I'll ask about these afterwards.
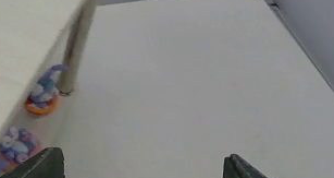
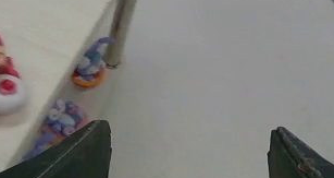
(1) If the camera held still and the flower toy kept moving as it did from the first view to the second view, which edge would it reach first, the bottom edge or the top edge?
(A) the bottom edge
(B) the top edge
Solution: (B)
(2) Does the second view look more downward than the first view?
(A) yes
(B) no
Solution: (A)
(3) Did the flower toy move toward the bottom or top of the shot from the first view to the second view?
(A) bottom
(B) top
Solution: (B)
